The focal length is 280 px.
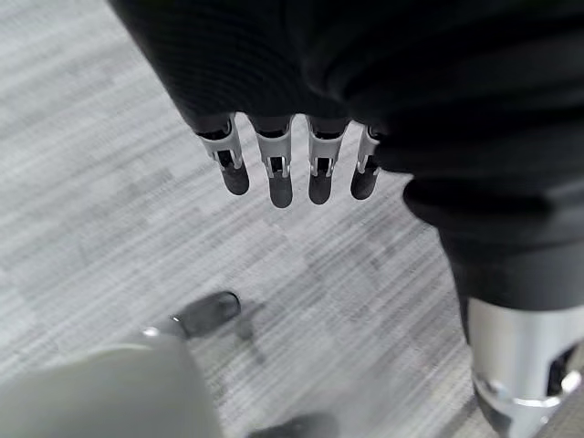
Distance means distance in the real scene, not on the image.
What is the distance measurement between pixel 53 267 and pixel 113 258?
94mm

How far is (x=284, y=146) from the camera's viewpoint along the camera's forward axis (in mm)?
138

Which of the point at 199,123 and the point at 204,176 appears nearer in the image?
the point at 199,123

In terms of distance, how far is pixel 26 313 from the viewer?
0.466 metres

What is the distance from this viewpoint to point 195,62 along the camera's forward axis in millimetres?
68

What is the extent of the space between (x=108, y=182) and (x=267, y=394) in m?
0.482

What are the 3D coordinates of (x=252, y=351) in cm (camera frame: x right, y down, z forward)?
(-8.2, 20.9, 51.2)

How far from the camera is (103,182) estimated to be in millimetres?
529

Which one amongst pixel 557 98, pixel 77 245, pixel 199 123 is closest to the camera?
pixel 557 98

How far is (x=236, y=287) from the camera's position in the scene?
53.0 centimetres

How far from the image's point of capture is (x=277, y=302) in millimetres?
536

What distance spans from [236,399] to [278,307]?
0.546ft

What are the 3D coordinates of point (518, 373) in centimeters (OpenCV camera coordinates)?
(5.5, 3.4, 7.1)

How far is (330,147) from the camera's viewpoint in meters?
0.143

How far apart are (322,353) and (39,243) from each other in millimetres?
533

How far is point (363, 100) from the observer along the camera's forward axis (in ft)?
0.199

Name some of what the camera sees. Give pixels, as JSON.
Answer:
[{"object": "grey floor", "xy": [110, 183]}]

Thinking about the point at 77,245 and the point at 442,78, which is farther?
the point at 77,245
